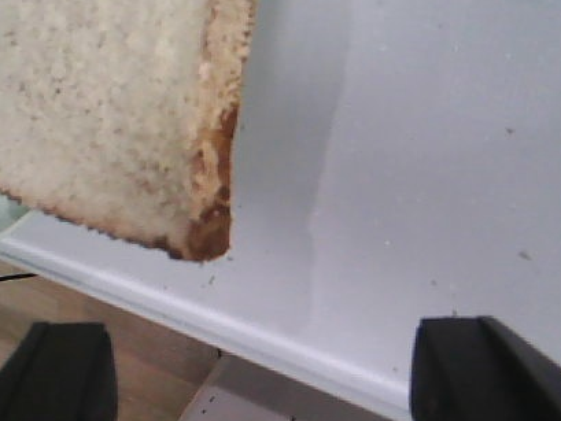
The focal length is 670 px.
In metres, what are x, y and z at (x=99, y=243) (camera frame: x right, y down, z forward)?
(-0.059, 0.011, 0.220)

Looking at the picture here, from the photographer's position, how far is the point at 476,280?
163mm

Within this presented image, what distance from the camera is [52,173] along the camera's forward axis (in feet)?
0.57

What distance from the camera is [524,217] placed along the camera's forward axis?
0.16 metres

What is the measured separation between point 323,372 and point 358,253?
3.6cm

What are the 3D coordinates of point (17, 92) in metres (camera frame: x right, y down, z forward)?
(-0.070, -0.031, 0.176)

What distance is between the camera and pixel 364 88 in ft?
0.56

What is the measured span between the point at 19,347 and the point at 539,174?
114 mm

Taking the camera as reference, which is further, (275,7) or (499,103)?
(275,7)

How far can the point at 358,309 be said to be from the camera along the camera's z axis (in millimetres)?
178

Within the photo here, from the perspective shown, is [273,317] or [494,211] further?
[273,317]

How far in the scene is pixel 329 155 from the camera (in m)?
0.18

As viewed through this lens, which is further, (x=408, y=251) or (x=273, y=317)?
(x=273, y=317)

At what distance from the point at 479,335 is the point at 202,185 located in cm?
7.2

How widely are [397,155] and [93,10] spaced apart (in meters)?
0.08

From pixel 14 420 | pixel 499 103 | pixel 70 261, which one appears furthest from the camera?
pixel 70 261

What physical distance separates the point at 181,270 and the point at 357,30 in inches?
3.45

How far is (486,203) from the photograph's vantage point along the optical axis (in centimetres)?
16.0

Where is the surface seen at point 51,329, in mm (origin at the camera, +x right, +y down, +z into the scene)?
(-37, 19, 109)

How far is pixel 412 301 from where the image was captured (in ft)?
0.56

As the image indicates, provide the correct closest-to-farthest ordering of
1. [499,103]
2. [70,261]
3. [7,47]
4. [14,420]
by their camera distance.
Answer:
1. [14,420]
2. [499,103]
3. [7,47]
4. [70,261]

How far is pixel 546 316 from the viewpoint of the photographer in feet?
0.51

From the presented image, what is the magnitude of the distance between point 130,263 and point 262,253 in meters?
0.05
